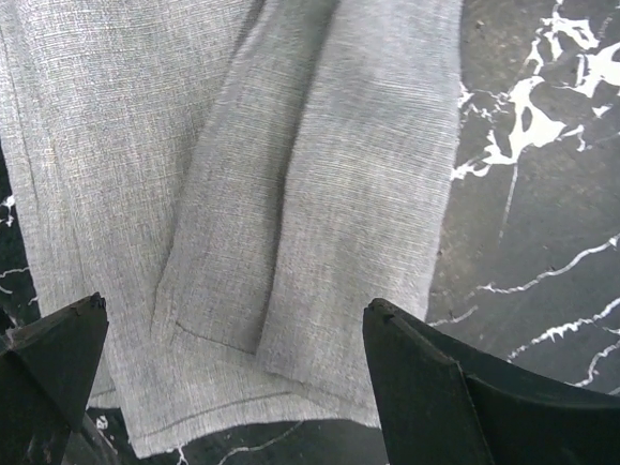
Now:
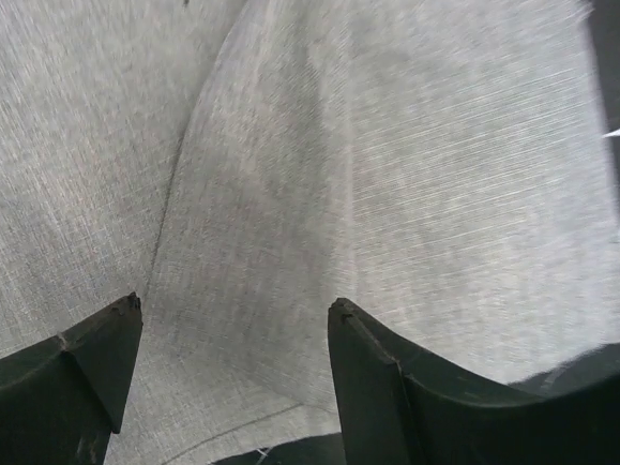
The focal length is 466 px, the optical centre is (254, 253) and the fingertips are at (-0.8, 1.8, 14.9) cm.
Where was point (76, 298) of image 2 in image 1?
[139, 236]
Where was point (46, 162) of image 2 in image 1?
[139, 94]
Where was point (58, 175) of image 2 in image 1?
[147, 109]
